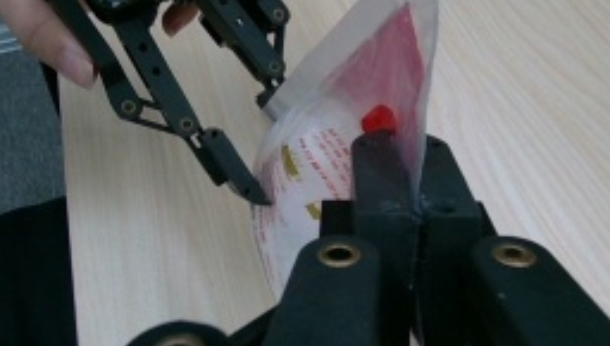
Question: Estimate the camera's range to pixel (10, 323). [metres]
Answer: About 0.364 m

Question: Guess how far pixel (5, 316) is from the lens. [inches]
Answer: About 14.4 in

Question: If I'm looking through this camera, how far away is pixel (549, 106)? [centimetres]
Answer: About 34.7 cm

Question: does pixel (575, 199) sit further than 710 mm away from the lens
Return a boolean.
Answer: False

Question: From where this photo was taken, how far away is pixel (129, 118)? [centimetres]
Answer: About 20.9 cm

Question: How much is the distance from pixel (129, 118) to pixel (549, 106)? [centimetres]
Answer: About 27.8 cm

